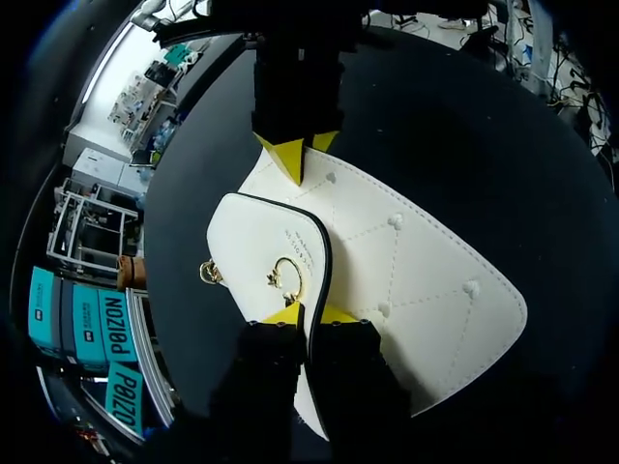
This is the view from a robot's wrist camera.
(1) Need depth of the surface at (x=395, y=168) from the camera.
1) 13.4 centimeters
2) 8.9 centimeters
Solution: 1) 13.4 centimeters
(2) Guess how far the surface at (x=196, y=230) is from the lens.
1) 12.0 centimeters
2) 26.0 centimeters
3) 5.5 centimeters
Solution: 2) 26.0 centimeters
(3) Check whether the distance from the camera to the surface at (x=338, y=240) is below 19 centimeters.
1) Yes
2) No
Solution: 1) Yes
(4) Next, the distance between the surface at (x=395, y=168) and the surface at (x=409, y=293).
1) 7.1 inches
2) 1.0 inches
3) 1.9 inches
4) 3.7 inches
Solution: 4) 3.7 inches
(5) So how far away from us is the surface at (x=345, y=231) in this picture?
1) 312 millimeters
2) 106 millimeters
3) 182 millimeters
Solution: 2) 106 millimeters
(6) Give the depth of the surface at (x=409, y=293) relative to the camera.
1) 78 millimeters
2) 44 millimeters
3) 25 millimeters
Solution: 1) 78 millimeters
